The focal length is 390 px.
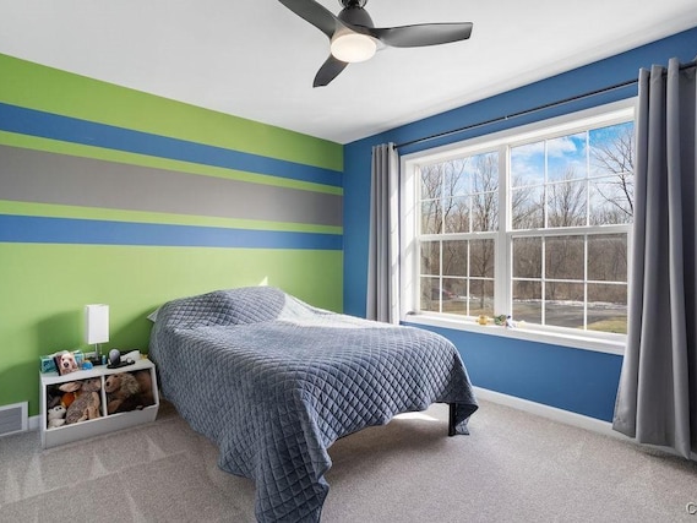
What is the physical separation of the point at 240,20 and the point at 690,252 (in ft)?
9.48

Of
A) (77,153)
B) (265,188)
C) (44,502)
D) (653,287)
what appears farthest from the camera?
(265,188)

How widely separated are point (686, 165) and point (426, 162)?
2.02 m

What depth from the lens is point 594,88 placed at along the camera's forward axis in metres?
2.68

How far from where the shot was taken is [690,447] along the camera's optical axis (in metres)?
2.20

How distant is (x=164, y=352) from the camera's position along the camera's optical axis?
2801mm

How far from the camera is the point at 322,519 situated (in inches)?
68.0

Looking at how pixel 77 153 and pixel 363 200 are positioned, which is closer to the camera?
pixel 77 153

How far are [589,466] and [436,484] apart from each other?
0.92 m

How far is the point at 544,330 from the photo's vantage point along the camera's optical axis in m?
3.04

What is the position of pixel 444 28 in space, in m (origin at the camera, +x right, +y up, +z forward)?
(0.46, 1.11, 1.88)

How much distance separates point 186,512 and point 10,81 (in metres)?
2.88

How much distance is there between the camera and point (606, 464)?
7.32 ft

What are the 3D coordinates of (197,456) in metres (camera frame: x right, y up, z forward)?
(-0.88, -1.14, 2.27)

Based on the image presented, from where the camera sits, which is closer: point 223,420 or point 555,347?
point 223,420

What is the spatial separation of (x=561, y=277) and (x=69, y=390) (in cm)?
352

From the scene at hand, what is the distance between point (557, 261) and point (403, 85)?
181 centimetres

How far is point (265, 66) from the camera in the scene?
274 cm

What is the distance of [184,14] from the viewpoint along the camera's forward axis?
7.04 feet

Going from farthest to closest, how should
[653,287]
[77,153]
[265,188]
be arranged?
1. [265,188]
2. [77,153]
3. [653,287]

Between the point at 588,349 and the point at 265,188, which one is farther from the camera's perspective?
the point at 265,188

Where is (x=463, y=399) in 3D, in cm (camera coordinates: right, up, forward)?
(73, -88, 250)

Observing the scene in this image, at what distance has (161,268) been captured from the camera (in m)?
3.20
